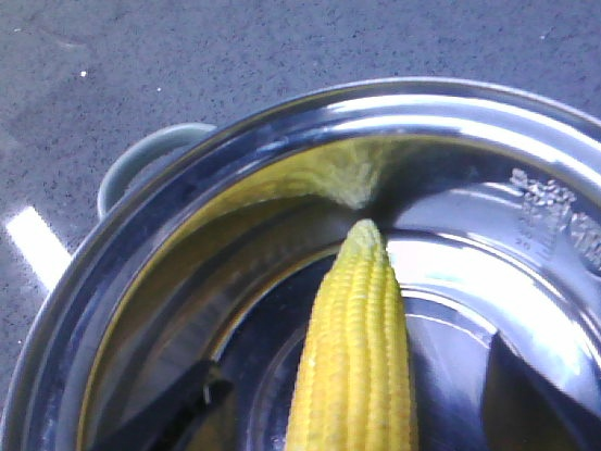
How would the gripper need to translate, in its own coordinates, for its tips to touch the corn? In millimeters, please. -> 1 mm left, 53 mm down, 54 mm forward
the depth at the pot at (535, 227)? In millimeters, please. -> 225 mm
In order to align with the pot, should the arm translate left or right? -> right
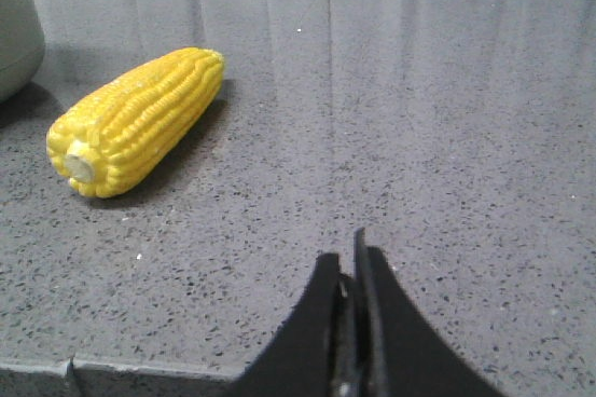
the depth at the corn? In millimeters, please. -> 263 mm
In order to align with the corn, should the arm translate left or right? -> left
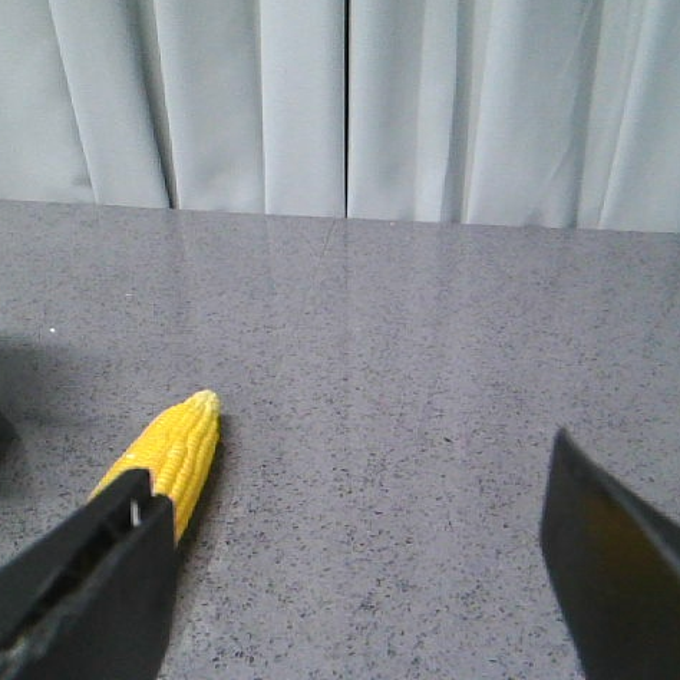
the depth at the corn? In millimeters, please. -> 387 mm
In order to align with the corn, should the arm translate left or right? -> left
